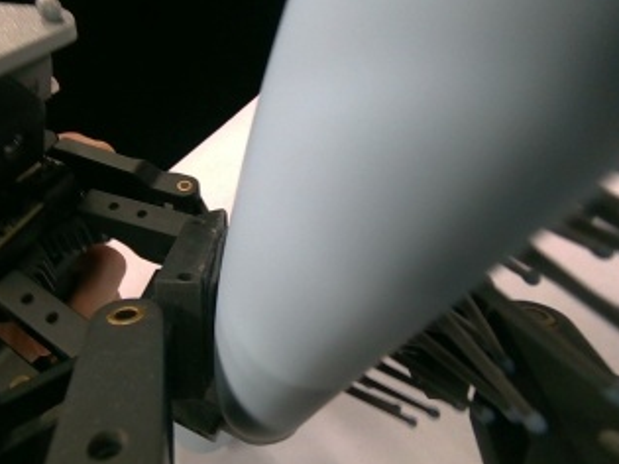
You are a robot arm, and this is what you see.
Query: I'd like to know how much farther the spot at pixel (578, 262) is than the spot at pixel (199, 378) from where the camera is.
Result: 103 millimetres
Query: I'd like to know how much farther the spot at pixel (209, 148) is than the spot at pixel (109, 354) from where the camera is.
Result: 390 millimetres
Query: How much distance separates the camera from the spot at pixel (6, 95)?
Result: 115 millimetres
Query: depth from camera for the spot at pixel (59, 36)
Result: 106 millimetres
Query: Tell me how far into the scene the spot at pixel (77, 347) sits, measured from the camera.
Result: 107 millimetres
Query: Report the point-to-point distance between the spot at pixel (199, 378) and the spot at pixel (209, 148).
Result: 401 millimetres
